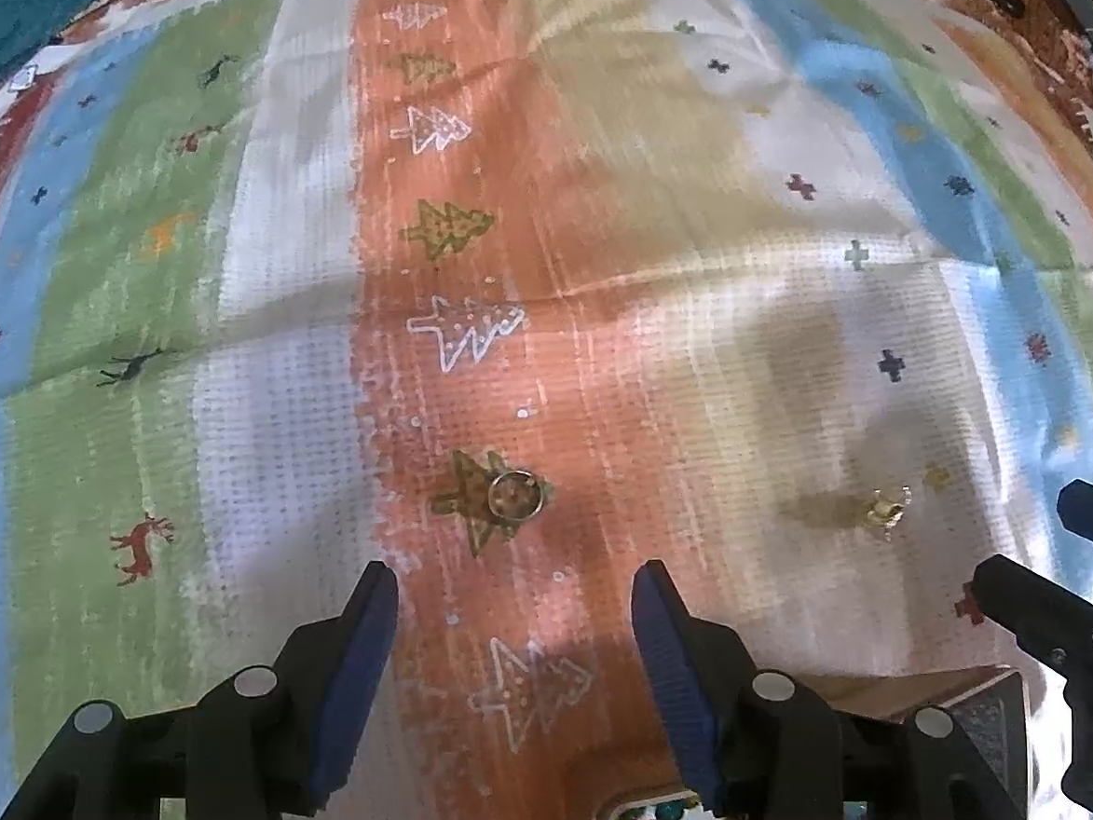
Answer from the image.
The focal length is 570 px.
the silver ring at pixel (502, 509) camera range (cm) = 19.8
